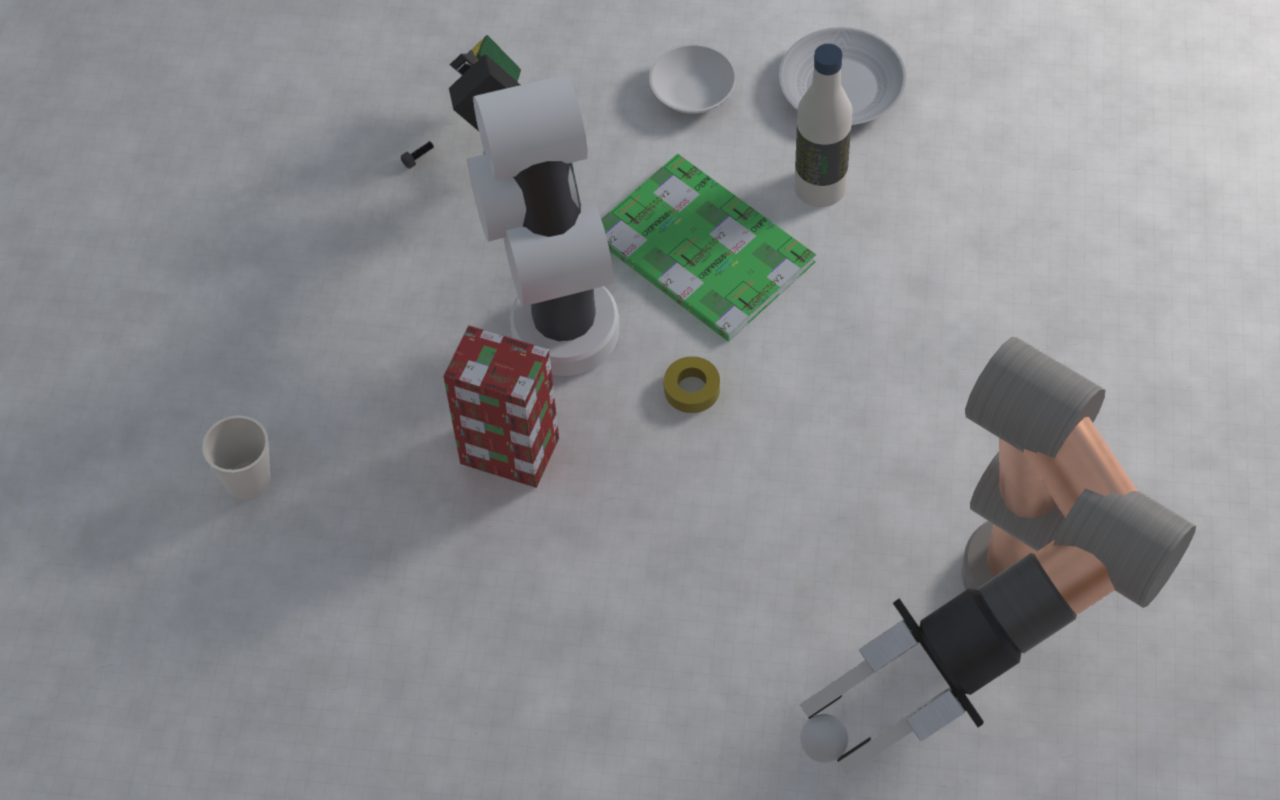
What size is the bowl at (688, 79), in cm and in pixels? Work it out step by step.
True size ≈ 10.2 cm
Edge pixels: (649, 79), (736, 79)
Size in pixels = 736 - 649 = 87 px
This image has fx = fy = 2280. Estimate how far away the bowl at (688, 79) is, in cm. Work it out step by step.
Distance from the camera = focal length * true size / size in pixels = 2280 * 10.2 / 87 = 267.3 cm
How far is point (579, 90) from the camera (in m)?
2.708
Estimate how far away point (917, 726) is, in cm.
198.4
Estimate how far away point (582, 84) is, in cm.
271.3
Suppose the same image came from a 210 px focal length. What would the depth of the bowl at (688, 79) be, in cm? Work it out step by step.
Distance from the camera = focal length * true size / size in pixels = 210 * 10.2 / 87 = 24.6 cm
